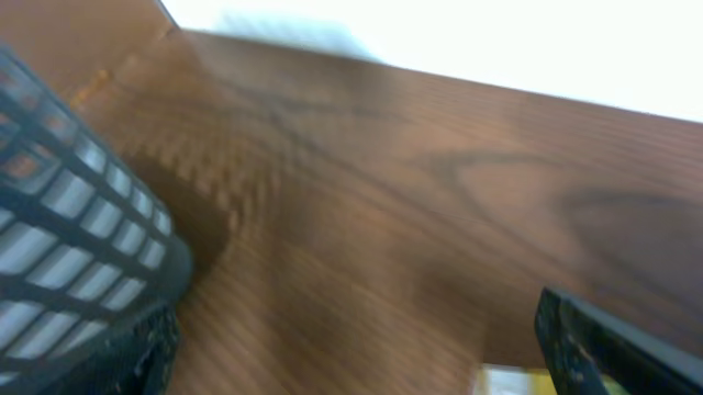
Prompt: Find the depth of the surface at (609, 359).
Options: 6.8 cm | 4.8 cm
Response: 6.8 cm

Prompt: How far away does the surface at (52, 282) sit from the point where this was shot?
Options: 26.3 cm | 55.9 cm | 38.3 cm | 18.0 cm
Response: 18.0 cm

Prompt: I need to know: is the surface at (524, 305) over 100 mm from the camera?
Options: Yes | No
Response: Yes

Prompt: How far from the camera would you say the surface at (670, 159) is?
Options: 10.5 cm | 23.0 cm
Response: 23.0 cm

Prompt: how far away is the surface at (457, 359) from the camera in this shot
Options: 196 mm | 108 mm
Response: 196 mm

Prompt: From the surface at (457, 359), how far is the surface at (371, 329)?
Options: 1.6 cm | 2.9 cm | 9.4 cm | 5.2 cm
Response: 5.2 cm

